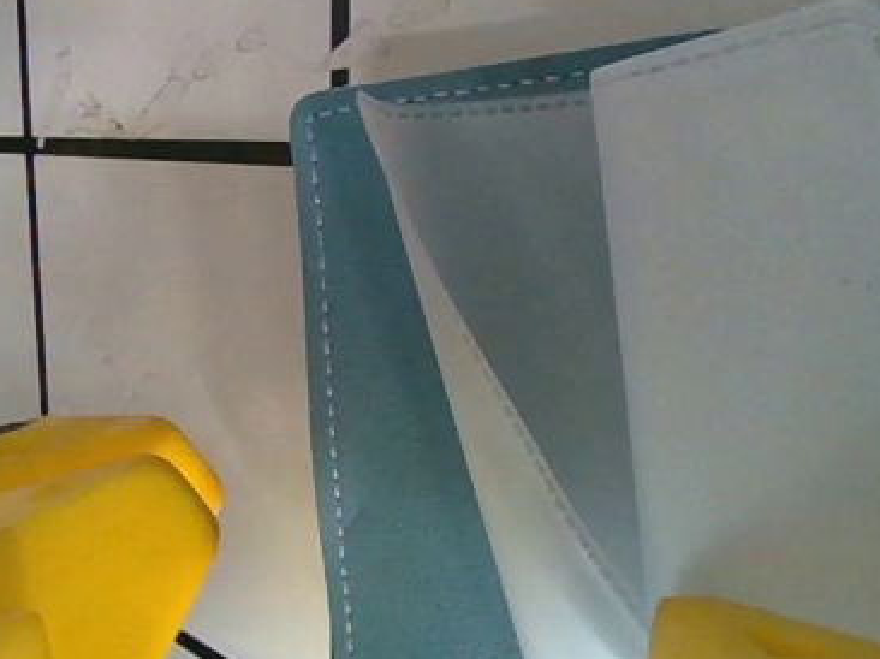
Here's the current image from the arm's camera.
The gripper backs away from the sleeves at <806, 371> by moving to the left.
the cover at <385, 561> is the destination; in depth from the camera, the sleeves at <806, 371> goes farther
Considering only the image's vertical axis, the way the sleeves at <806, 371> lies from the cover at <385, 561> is up.
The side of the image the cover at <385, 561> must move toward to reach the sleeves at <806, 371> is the right.
